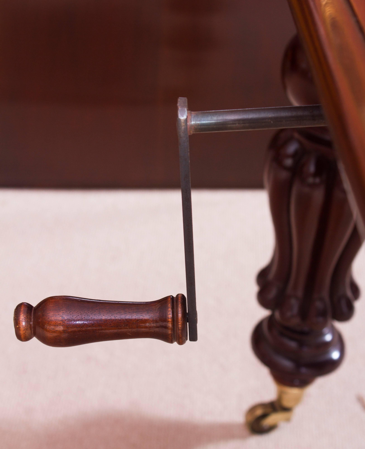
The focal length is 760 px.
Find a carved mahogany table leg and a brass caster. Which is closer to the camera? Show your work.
Carved mahogany table leg: at (302, 257), depth ≈ 85.9 cm
Brass caster: at (274, 410), depth ≈ 104.3 cm
Compare the depths: 85.9 < 104.3
Answer: carved mahogany table leg
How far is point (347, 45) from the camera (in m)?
0.496
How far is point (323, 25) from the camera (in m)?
0.522
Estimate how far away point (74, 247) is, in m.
1.412
